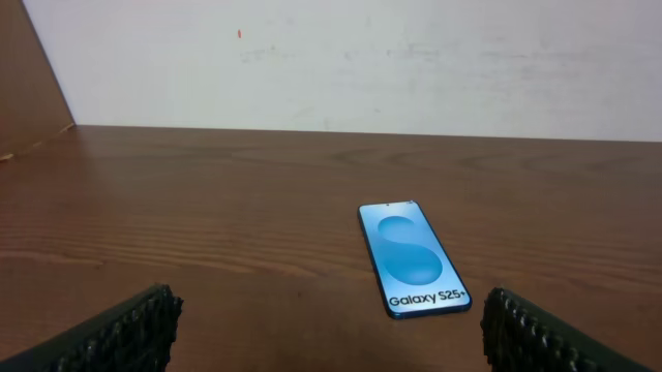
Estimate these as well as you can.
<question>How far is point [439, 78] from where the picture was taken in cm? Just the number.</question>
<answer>56.5</answer>
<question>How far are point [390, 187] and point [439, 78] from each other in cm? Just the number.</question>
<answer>23.8</answer>
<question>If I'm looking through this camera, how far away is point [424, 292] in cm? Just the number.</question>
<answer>29.5</answer>
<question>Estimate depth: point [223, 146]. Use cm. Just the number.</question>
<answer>56.7</answer>
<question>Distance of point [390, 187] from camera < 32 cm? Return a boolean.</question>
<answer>False</answer>
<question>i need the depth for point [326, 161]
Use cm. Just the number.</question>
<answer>51.9</answer>
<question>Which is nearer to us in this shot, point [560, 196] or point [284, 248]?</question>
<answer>point [284, 248]</answer>
